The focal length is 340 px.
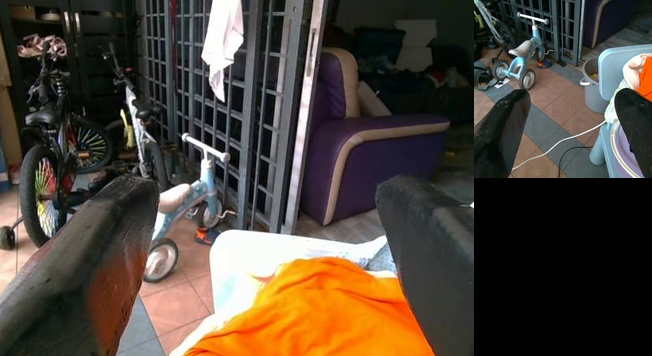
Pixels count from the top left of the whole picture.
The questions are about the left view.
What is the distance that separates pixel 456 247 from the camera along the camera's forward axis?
66 millimetres

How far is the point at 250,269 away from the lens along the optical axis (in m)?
0.47

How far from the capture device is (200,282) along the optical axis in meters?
1.27

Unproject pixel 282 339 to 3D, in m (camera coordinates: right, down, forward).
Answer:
(0.047, 0.165, 0.351)

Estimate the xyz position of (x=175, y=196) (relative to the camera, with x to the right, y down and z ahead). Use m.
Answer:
(-0.239, 0.073, 1.342)

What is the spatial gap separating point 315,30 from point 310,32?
0.02m

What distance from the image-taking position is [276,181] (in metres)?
1.31

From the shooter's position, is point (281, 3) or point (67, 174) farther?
point (67, 174)

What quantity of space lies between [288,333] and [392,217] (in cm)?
30.0

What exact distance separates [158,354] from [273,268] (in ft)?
2.41

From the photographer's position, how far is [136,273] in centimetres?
8.5

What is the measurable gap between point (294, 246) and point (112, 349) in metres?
0.43

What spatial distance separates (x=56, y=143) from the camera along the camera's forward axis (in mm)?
1478

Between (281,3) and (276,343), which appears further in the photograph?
(281,3)

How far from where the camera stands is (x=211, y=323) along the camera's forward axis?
0.41 meters

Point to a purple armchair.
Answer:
(368, 158)

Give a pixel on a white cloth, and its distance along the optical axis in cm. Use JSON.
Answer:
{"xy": [223, 20], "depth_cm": 121.2}

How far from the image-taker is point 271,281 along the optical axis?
42.4 centimetres
